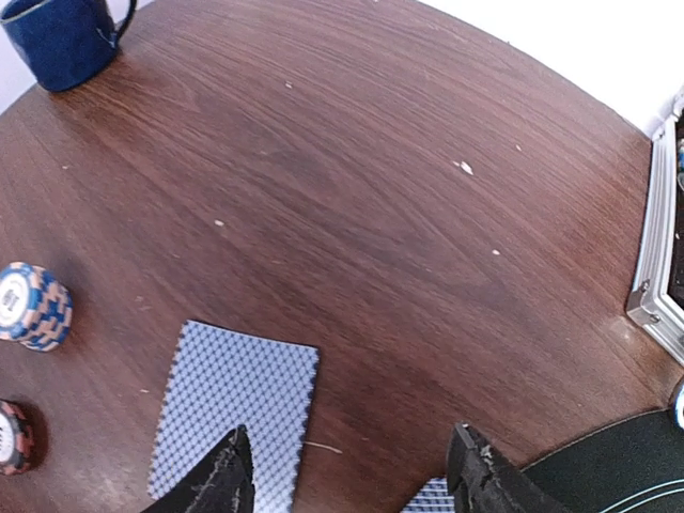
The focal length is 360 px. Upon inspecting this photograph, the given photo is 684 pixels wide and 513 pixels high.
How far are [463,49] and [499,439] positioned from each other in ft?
0.927

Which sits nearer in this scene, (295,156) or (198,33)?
(295,156)

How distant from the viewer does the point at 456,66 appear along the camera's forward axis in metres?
0.247

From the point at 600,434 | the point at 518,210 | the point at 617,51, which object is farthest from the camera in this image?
the point at 617,51

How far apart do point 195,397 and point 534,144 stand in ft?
0.821

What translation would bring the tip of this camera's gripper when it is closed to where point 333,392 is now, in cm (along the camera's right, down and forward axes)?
(-0.7, 0.5, 5.5)

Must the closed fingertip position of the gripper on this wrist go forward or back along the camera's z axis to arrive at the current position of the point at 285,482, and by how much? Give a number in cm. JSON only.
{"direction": "forward", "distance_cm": 3.6}

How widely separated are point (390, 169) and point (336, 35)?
141 mm

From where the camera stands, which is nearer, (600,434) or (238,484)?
(238,484)

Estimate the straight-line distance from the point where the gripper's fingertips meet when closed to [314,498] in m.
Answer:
0.061

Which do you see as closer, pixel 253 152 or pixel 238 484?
pixel 238 484

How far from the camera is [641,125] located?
248 millimetres

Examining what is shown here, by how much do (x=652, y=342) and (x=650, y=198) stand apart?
0.111 m

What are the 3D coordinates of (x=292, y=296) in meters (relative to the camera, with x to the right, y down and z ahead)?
(-0.025, 0.020, 0.164)

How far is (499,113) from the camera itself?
0.227 meters

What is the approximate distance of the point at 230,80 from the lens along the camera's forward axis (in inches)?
8.80

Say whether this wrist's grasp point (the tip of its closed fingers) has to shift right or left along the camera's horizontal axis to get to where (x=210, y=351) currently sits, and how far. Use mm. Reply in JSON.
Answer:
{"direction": "left", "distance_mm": 63}

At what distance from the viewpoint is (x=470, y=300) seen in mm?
169

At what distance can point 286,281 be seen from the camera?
0.167 metres

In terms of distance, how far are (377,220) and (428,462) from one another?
0.118m

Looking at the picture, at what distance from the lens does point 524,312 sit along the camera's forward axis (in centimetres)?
16.8

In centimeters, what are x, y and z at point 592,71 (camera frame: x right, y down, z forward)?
(23.2, -17.2, 25.8)

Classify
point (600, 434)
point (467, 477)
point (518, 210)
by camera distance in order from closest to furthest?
point (467, 477)
point (600, 434)
point (518, 210)

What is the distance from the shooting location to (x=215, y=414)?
0.139 m

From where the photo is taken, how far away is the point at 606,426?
0.142 metres

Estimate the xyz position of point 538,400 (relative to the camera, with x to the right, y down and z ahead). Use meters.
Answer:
(0.092, 0.071, 0.149)

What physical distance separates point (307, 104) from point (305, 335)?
143mm
